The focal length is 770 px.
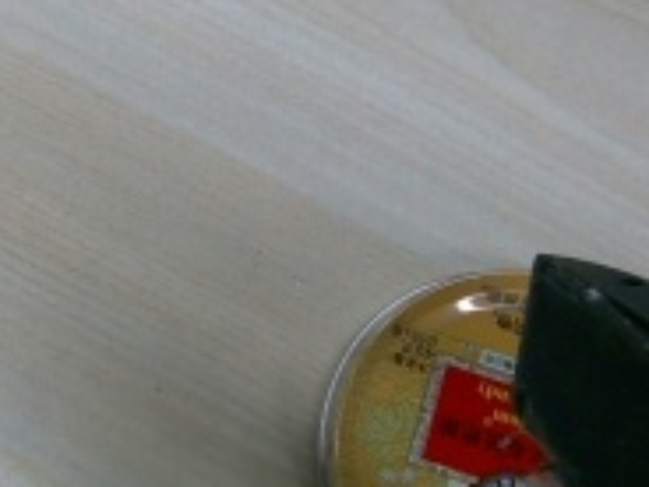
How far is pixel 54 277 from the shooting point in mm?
163

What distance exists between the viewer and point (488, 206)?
0.607 feet

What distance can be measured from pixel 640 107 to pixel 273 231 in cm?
9.0

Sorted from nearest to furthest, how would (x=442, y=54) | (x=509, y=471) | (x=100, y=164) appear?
1. (x=509, y=471)
2. (x=100, y=164)
3. (x=442, y=54)

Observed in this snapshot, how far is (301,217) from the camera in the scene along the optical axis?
0.579 feet

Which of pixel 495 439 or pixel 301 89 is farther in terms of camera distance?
pixel 301 89

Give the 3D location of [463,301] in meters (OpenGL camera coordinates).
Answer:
(0.025, -0.011, -0.155)

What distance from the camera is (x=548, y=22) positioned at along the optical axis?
19.8cm

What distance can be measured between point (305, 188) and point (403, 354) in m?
0.048

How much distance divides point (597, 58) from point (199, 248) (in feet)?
0.342

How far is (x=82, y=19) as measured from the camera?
177mm

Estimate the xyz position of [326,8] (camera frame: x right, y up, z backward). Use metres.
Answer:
(0.000, 0.056, -0.188)

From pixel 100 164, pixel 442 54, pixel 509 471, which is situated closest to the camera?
pixel 509 471

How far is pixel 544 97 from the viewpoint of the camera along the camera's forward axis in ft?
0.634

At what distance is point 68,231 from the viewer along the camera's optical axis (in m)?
0.166

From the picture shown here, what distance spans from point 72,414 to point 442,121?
0.107 m

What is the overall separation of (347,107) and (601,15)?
0.065 meters

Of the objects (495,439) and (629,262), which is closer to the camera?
(495,439)

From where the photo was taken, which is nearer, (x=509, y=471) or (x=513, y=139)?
(x=509, y=471)

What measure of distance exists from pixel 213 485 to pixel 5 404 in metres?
0.048

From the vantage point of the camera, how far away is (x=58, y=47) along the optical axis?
17.4cm

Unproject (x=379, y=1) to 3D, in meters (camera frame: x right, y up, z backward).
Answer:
(0.012, 0.058, -0.191)

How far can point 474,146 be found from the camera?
0.615 feet
